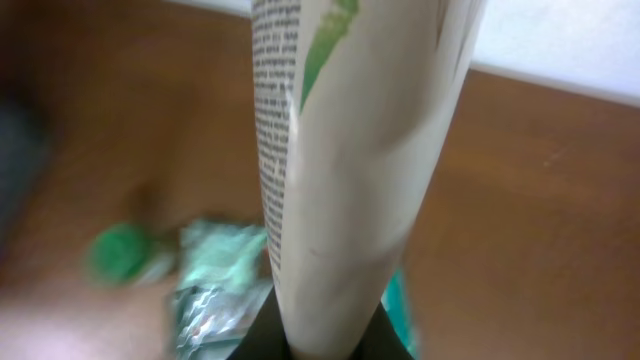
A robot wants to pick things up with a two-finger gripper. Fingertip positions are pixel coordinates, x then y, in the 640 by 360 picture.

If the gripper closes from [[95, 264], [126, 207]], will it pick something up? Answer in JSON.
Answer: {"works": false, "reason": "slips"}

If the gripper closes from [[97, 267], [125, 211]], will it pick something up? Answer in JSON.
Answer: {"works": false, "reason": "slips"}

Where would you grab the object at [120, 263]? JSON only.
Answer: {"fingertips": [[128, 288], [141, 223]]}

